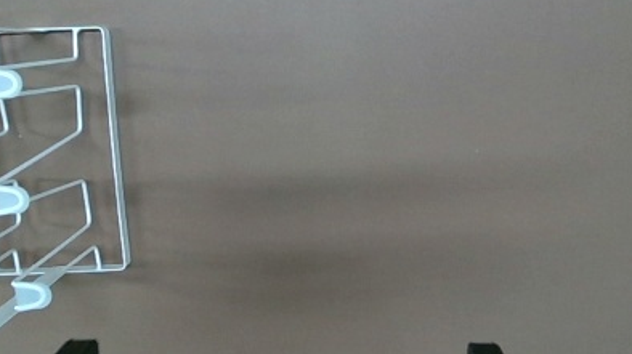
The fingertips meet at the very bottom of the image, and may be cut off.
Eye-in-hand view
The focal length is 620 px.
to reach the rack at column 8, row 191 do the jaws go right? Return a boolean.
false
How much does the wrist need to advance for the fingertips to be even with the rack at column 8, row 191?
I'd say 258 mm.
